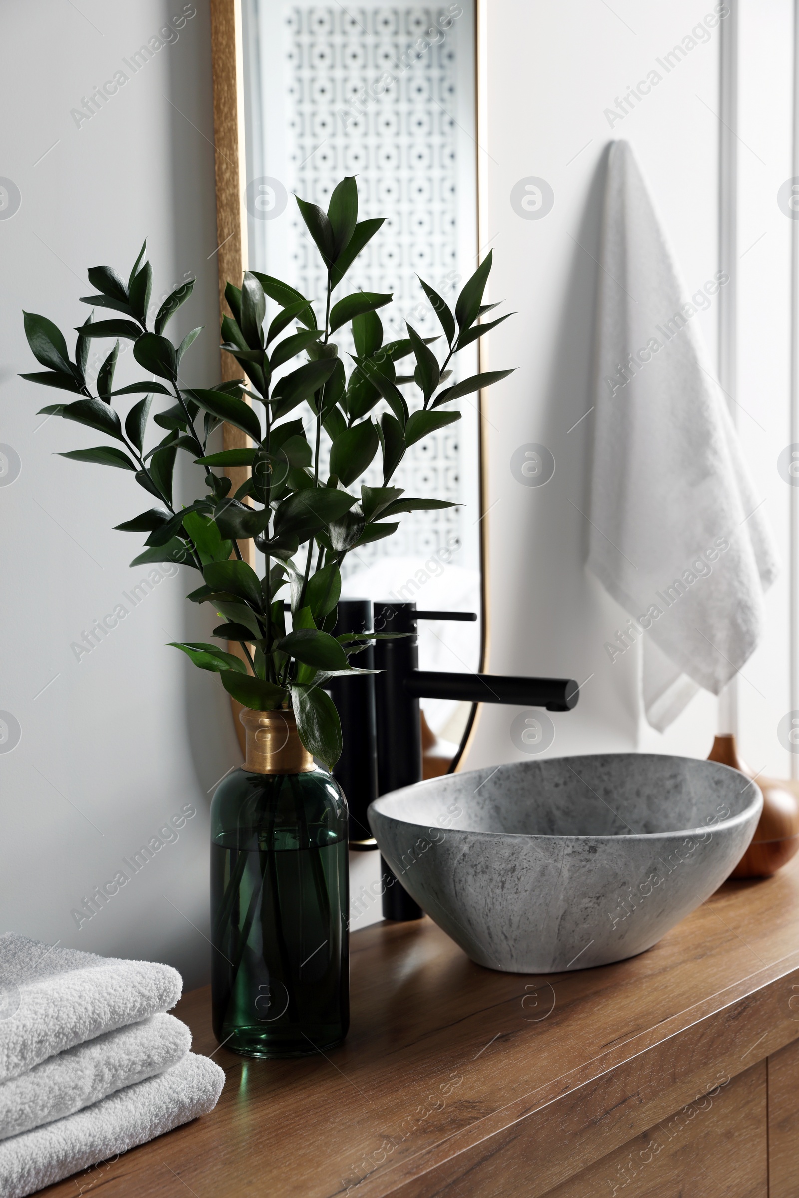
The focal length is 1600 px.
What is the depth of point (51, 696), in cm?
140.8
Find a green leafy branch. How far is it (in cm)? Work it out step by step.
Position in the image: (277, 451)
Edges: (301, 201), (325, 762)
Apparent size = sqrt((325 - 301)^2 + (762 - 201)^2) = 562 px
True size ≈ 46.5 cm
Depth = focal length * true size / apparent size = 1600 * 46.5 / 562 = 132.4 cm
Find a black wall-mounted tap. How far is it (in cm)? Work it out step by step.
Position in the image: (400, 714)
Edges: (383, 916), (446, 613)
Apparent size = sqrt((446 - 383)^2 + (916 - 613)^2) = 309 px
True size ≈ 31.4 cm
Depth = focal length * true size / apparent size = 1600 * 31.4 / 309 = 162.6 cm
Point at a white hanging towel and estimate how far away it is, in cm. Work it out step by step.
Position in the image: (670, 467)
Edges: (622, 142), (679, 712)
Apparent size = sqrt((679 - 622)^2 + (712 - 142)^2) = 573 px
True size ≈ 71.4 cm
Depth = focal length * true size / apparent size = 1600 * 71.4 / 573 = 199.4 cm
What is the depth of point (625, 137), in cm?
203.9
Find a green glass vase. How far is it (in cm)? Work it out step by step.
Position in the image: (278, 899)
Edges: (275, 712), (280, 1054)
Apparent size = sqrt((280 - 275)^2 + (1054 - 712)^2) = 342 px
True size ≈ 28.7 cm
Depth = focal length * true size / apparent size = 1600 * 28.7 / 342 = 134.3 cm
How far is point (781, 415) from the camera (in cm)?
241.8
